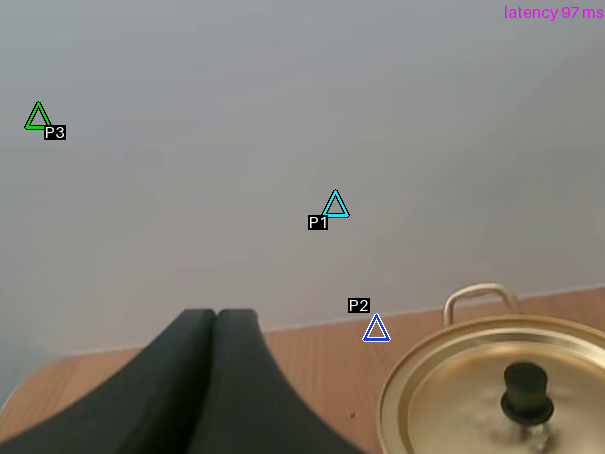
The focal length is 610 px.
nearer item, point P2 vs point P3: point P3
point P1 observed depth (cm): 51.8
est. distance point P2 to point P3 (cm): 34.7
